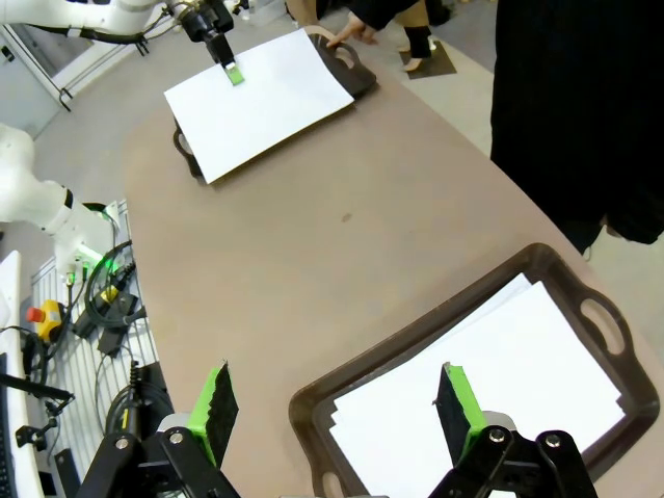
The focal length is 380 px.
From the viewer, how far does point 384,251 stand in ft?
1.682

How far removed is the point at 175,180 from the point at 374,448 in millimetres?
600

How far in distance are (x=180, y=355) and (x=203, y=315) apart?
0.070 meters

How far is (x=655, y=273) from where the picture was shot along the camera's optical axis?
113.0cm

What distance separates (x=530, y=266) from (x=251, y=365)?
38.8 cm

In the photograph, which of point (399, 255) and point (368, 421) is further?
point (399, 255)

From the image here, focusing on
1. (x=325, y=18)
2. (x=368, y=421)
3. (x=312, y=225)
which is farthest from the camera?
(x=325, y=18)

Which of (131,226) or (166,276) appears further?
(131,226)

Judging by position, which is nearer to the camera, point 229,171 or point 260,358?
point 260,358

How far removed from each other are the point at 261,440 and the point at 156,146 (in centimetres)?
66.9

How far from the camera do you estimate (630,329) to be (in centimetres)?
34.9

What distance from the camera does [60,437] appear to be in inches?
25.22

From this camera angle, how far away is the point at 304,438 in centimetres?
39.6

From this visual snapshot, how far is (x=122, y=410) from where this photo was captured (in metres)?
0.620

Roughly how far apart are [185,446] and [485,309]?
1.361ft

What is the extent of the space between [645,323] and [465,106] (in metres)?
1.349

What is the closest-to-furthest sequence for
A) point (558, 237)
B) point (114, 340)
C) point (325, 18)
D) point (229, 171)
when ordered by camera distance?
point (558, 237) → point (229, 171) → point (114, 340) → point (325, 18)

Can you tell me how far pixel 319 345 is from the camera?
47.1 cm

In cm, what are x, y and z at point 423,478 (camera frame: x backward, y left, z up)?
(-35.9, -10.3, -25.7)

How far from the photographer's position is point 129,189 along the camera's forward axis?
0.729m

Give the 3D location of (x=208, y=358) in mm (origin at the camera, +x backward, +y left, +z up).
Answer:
(-499, 176, -154)

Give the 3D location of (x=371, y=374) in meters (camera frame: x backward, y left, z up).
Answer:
(-0.432, -0.047, -0.150)

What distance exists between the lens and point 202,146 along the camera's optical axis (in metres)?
0.630
